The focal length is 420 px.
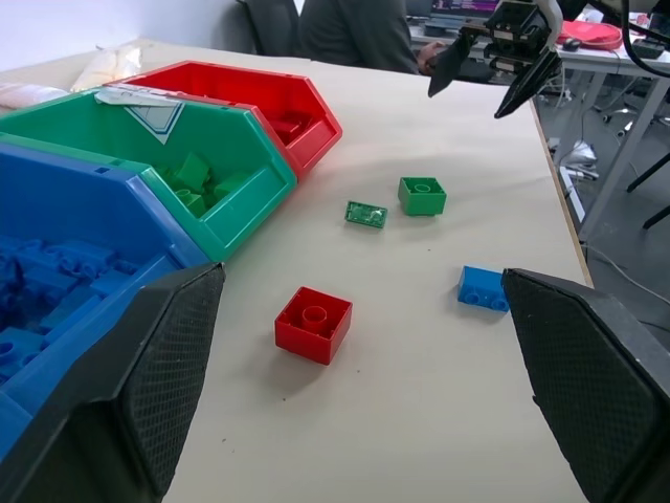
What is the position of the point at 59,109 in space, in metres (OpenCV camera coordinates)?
(-0.195, -0.103, 0.290)

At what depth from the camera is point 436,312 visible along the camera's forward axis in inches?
9.83

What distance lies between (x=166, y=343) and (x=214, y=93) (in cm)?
40.3

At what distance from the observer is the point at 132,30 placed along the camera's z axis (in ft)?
2.548

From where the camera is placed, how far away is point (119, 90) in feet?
1.040

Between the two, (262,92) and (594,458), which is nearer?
(594,458)

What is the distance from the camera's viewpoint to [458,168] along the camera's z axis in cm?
41.1

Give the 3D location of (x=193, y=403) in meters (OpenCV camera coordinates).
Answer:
(-0.027, 0.029, 0.080)

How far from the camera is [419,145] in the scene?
0.453 m

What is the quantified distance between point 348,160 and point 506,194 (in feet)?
0.507

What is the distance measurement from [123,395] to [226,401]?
0.492ft

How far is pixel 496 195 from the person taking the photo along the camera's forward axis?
0.374 metres

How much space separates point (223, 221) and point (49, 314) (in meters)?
0.100

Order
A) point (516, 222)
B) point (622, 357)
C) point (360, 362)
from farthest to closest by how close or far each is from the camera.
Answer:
1. point (516, 222)
2. point (360, 362)
3. point (622, 357)

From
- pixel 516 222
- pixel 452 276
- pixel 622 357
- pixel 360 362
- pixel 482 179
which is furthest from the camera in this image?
pixel 482 179

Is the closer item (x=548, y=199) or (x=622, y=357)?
(x=622, y=357)

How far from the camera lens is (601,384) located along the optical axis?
0.066m

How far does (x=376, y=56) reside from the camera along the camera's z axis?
1.012 metres

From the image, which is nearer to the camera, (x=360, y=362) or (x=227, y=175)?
(x=360, y=362)

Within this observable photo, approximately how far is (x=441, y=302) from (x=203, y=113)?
21.2cm

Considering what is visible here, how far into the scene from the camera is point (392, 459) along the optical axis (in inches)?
6.87

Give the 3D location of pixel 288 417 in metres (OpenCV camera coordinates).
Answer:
(-0.021, 0.076, 0.190)

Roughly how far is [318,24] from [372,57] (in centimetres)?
19.2
